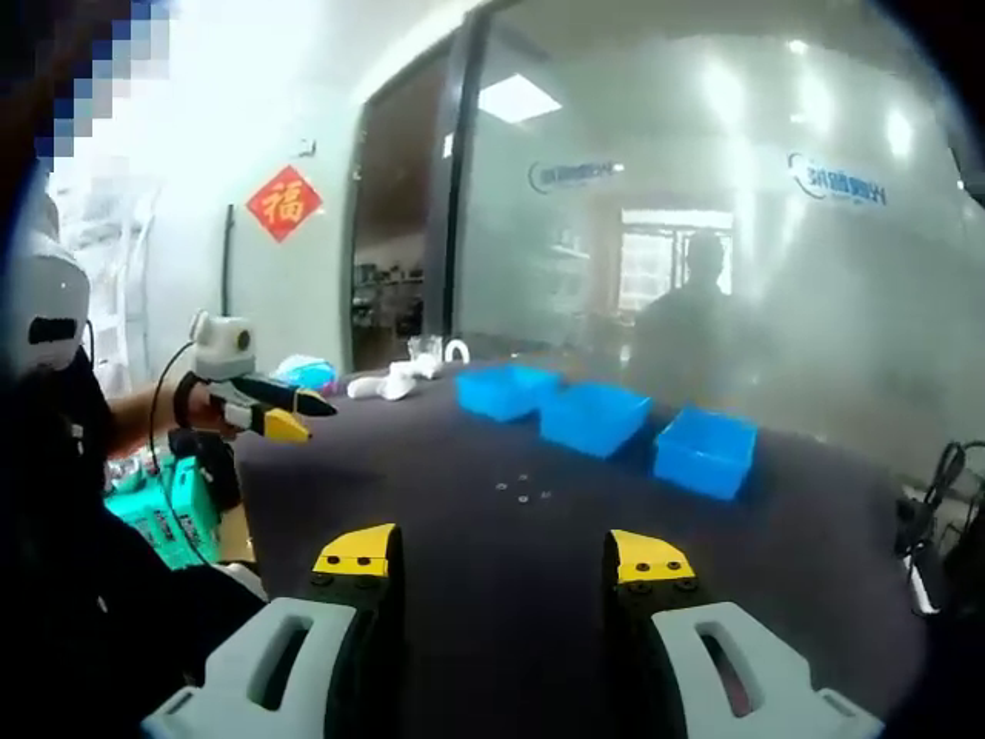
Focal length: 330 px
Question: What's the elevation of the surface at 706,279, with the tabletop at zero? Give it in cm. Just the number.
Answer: 27

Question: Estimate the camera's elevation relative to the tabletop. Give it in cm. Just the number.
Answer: 19

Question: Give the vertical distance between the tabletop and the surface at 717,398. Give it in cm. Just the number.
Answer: 4

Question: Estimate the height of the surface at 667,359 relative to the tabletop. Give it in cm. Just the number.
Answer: 10

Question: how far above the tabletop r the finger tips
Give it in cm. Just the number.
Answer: 11

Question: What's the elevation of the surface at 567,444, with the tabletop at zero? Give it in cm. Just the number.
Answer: 0

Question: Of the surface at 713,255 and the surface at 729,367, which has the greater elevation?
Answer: surface at 713,255

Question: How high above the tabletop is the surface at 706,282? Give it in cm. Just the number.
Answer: 26

